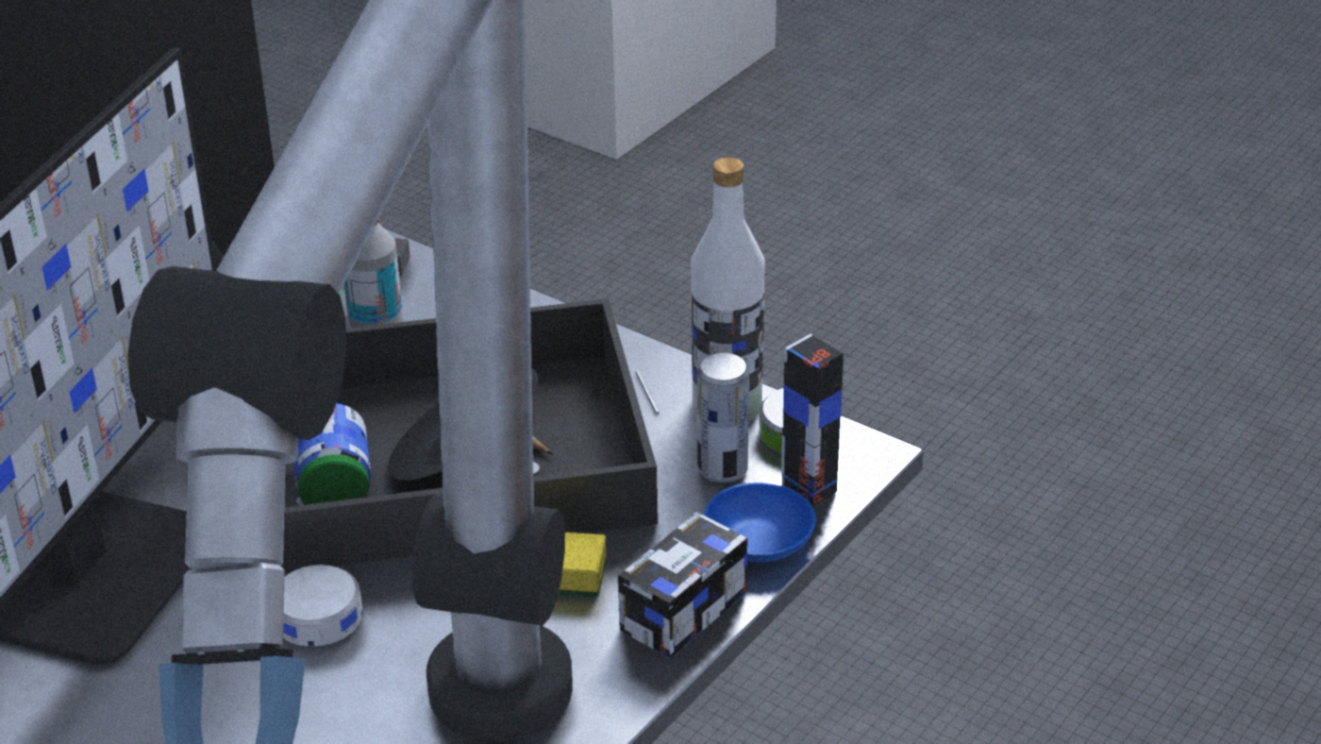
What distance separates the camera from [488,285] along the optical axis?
172.6cm

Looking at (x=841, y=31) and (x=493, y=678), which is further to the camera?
(x=841, y=31)

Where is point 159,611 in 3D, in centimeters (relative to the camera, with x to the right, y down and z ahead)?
(-48.3, 23.1, 208.7)

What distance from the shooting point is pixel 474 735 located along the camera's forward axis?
1.94 meters

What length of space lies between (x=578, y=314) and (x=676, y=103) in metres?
1.75

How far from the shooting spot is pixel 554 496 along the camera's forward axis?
7.017 ft

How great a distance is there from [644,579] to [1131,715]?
41.34 inches

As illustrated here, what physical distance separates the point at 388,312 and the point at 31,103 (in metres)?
0.45

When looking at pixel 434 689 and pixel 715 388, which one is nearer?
pixel 434 689

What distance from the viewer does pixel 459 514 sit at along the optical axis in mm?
1840

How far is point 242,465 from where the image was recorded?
1369mm

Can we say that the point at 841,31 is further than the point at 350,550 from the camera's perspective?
Yes

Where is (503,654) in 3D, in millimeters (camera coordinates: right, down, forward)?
(-139, 251, 1916)

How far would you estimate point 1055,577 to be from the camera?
303.2cm

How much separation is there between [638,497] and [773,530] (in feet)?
0.46

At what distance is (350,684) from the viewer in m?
2.01

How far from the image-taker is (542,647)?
1993mm
